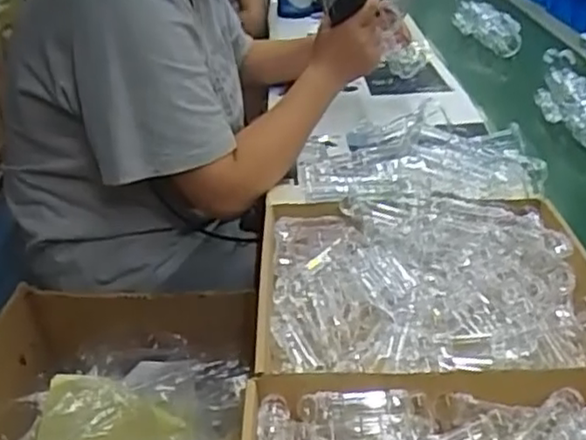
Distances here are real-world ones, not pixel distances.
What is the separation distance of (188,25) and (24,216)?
369 millimetres

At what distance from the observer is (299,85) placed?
917 mm

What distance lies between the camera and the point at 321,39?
99.1 centimetres

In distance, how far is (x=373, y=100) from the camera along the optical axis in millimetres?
1186

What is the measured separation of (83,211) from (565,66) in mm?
837

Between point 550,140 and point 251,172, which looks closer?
point 251,172

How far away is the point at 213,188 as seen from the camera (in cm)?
85.0

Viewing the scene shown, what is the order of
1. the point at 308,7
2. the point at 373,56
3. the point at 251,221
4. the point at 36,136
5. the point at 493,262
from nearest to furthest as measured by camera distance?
1. the point at 493,262
2. the point at 36,136
3. the point at 373,56
4. the point at 251,221
5. the point at 308,7

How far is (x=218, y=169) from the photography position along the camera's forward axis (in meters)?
0.828

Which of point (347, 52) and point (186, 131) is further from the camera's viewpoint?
point (347, 52)

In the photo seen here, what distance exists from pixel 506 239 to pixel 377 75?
0.604 meters

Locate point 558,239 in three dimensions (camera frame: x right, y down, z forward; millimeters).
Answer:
(256, 18, 654)

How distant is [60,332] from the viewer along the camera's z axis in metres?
0.879

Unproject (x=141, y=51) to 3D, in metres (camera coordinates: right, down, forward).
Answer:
(-0.172, -0.192, 0.785)

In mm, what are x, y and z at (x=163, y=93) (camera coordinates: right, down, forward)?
(-150, -147, 800)

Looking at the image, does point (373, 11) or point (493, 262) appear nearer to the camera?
point (493, 262)

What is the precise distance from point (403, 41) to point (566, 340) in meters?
0.687

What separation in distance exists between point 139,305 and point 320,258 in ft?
1.007

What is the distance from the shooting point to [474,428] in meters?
0.482

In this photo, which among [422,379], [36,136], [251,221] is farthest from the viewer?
[251,221]

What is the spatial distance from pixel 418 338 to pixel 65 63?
528 mm

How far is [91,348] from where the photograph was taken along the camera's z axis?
0.887 m

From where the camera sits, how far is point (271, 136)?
903mm
